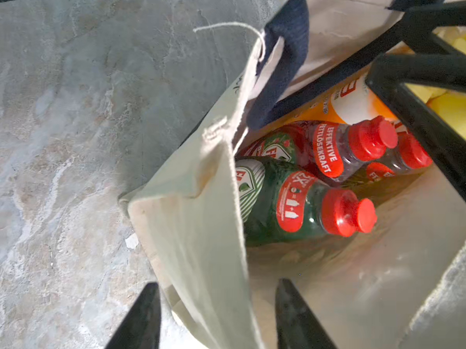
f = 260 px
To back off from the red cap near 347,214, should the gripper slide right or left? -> Left
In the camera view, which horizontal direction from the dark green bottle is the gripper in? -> Left
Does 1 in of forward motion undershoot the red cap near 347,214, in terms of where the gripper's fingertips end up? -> Yep
